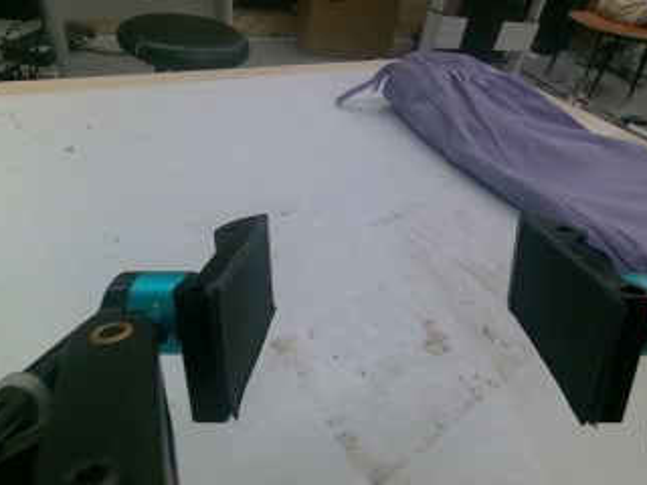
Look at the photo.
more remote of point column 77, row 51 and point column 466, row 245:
Point column 77, row 51.
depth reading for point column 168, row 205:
268 millimetres.
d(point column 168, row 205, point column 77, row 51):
2197 millimetres.
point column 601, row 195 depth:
355 millimetres.
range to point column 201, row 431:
166 millimetres.
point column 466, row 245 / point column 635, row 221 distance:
171 millimetres.
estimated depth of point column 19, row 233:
233 millimetres.
